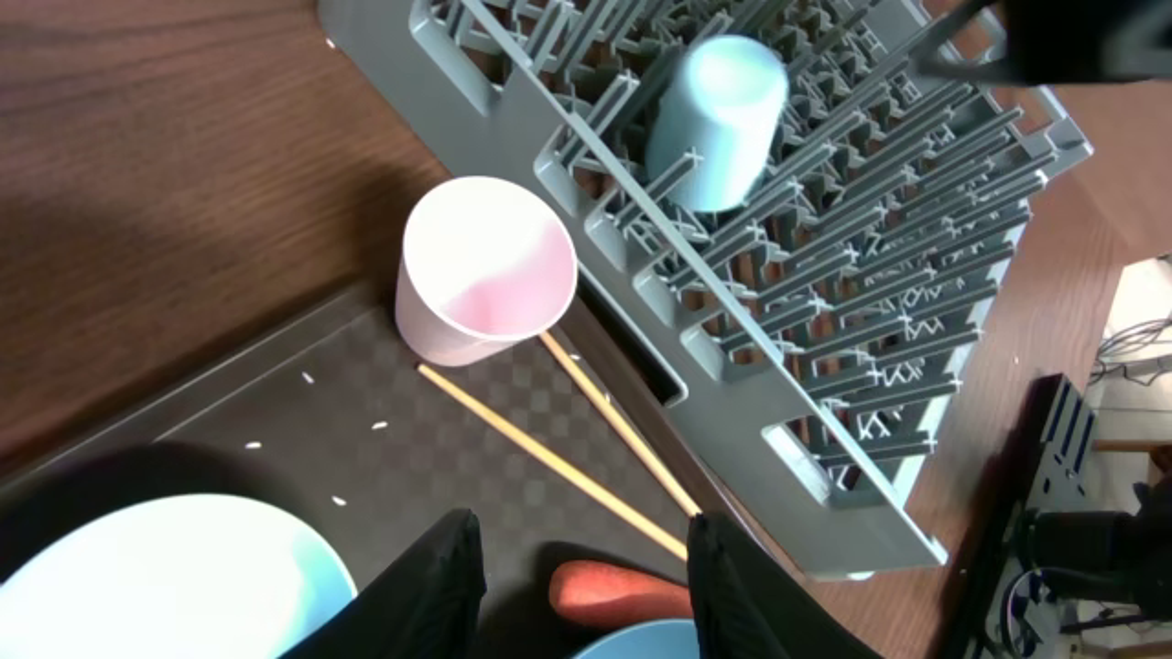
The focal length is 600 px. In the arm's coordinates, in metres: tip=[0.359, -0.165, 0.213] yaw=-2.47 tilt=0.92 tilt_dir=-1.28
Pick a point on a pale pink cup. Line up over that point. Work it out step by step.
Pale pink cup: pixel (489, 262)
Spot straight below the gripper: (382, 553)
Error right in the picture: about 0.029 m
Error up in the picture: about 0.139 m
Picture right, in the arm's axes = (cos(yaw), sin(yaw)) = (cos(-2.47), sin(-2.47)) = (-0.783, -0.622)
Picture up, in the arm's axes = (-sin(yaw), cos(yaw)) = (0.622, -0.783)
Move = error right * picture right + error up * picture up = 0.029 * (-0.783, -0.622) + 0.139 * (0.622, -0.783) = (0.064, -0.127) m
Goal = tip + move = (0.359, -0.165) + (0.064, -0.127) = (0.423, -0.292) m
Length of the move = sqrt(0.064^2 + (-0.127)^2) = 0.142 m
Lined up to begin with (within 0.02 m)? 0.142 >= 0.02, so no
